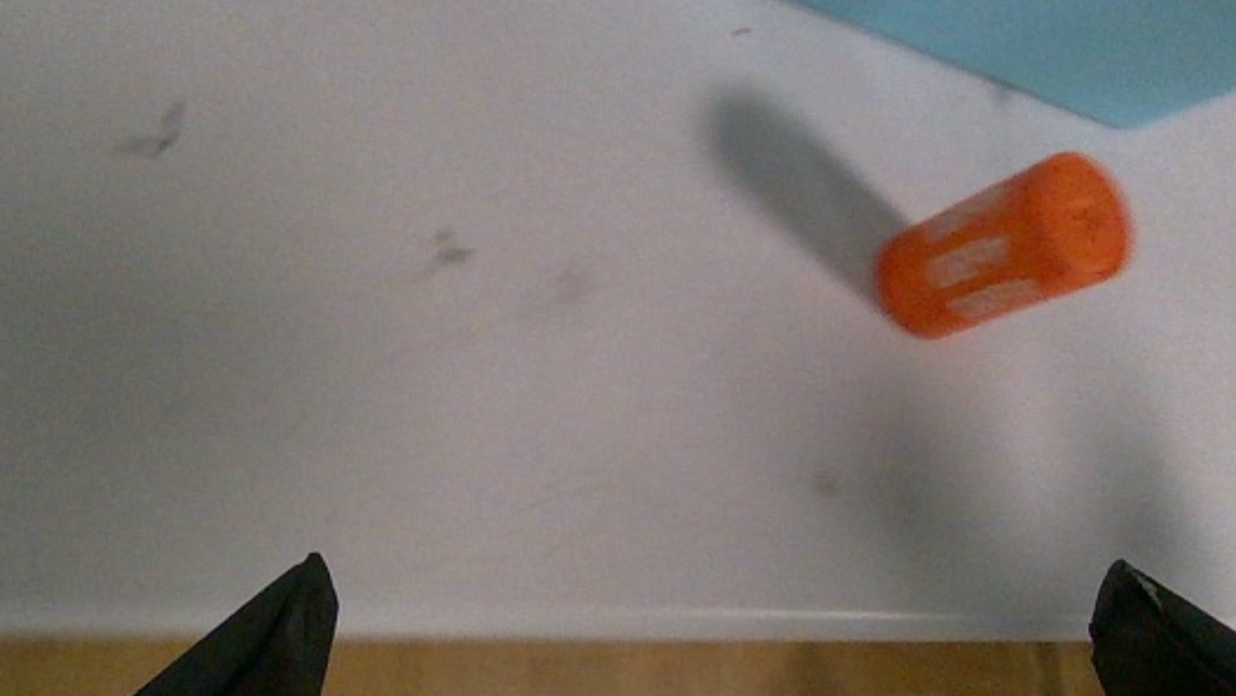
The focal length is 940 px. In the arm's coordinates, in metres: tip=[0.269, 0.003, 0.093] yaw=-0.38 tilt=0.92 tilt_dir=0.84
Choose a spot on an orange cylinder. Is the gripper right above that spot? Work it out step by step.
Orange cylinder: pixel (1045, 233)
Where the gripper would land: (360, 633)
Error right in the picture ≈ 0.184 m
Error up in the picture ≈ 0.124 m
Picture right, in the arm's axes = (cos(yaw), sin(yaw)) = (cos(-0.38), sin(-0.38)) = (0.929, -0.371)
Picture up, in the arm's axes = (-sin(yaw), cos(yaw)) = (0.371, 0.929)
Move = error right × picture right + error up × picture up = 0.184 × (0.929, -0.371) + 0.124 × (0.371, 0.929) = (0.217, 0.047) m
New position = tip + move = (0.269, 0.003) + (0.217, 0.047) = (0.486, 0.050) m
Length of the move = √(0.217² + 0.047²) = 0.222 m
Lined up (within 0.02 m)? 0.222 ≥ 0.02, so no
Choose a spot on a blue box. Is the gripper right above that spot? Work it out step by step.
Blue box: pixel (1169, 3)
Where the gripper would land: (360, 633)
Error right in the picture ≈ 0.256 m
Error up in the picture ≈ 0.232 m
Picture right, in the arm's axes = (cos(yaw), sin(yaw)) = (cos(-0.38), sin(-0.38)) = (0.929, -0.371)
Picture up, in the arm's axes = (-sin(yaw), cos(yaw)) = (0.371, 0.929)
Move = error right × picture right + error up × picture up = 0.256 × (0.929, -0.371) + 0.232 × (0.371, 0.929) = (0.324, 0.121) m
New position = tip + move = (0.269, 0.003) + (0.324, 0.121) = (0.593, 0.124) m
Length of the move = √(0.324² + 0.121²) = 0.346 m
Lined up (within 0.02 m)? 0.346 ≥ 0.02, so no
